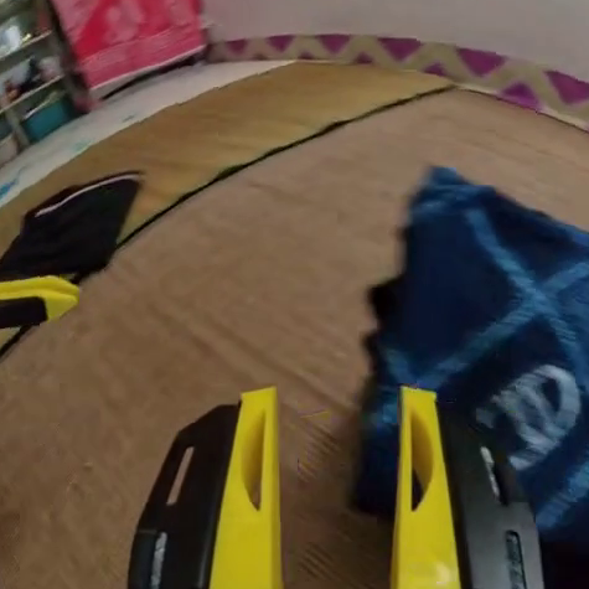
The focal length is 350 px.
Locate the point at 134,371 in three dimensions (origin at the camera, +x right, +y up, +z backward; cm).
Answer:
(-21.0, -8.9, -42.9)

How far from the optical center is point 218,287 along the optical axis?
517mm

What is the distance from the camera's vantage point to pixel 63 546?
273 mm

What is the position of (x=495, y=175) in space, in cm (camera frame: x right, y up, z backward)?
(41.9, 28.2, -68.3)

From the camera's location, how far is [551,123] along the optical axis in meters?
0.984

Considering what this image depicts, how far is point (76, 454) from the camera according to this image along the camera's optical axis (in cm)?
35.3

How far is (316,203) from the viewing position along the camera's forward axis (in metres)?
0.642

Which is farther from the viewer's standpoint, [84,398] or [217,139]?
[217,139]

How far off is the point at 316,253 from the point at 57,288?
457 millimetres

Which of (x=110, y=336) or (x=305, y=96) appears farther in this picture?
(x=305, y=96)

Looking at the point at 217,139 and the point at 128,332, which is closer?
the point at 128,332

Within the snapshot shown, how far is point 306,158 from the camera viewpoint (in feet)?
2.597

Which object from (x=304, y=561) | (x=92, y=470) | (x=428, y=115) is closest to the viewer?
(x=304, y=561)

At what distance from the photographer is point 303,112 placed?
1052 millimetres

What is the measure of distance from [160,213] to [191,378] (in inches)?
17.11

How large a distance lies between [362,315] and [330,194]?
311 mm

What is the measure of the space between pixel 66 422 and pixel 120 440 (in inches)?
4.05

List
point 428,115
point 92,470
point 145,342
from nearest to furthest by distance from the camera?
point 92,470 < point 145,342 < point 428,115

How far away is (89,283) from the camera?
1.945 ft

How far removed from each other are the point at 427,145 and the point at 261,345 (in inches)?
26.29

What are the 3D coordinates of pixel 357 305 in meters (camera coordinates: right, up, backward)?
(0.081, -0.013, -0.452)

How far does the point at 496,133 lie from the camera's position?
868 millimetres

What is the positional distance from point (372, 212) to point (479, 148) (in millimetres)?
434
